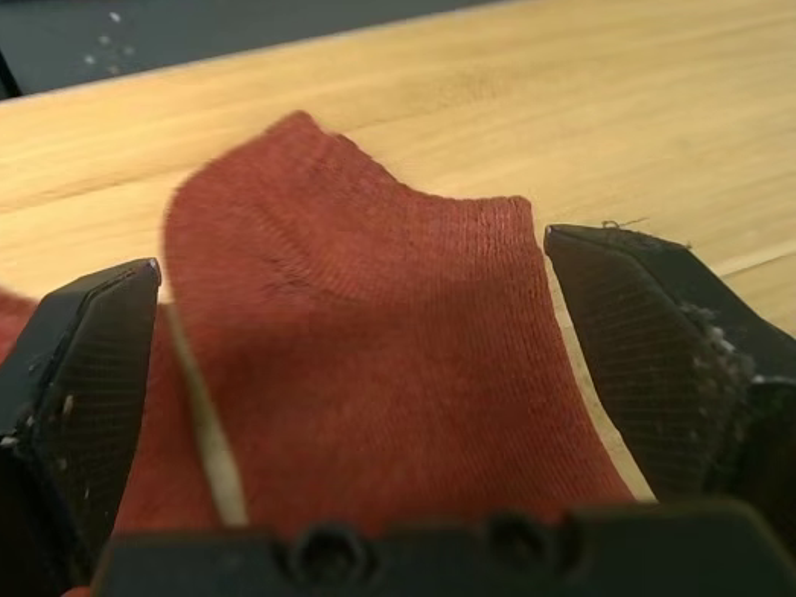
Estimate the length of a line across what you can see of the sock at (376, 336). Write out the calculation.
Actual size ~ 8.2 cm
Endpoints: (211, 394), (545, 278)
Size in pixels = sqrt((545 - 211)**2 + (394 - 278)**2) = 354 px
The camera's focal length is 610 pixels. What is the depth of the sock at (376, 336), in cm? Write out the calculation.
Depth = focal length * actual size / size in pixels = 610 * 8.2 / 354 = 14.1 cm
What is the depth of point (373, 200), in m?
0.148
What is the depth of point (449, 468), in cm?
12.3
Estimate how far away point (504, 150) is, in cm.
16.6
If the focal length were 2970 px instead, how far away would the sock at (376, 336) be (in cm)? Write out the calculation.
Depth = focal length * actual size / size in pixels = 2970 * 8.2 / 354 = 68.8 cm
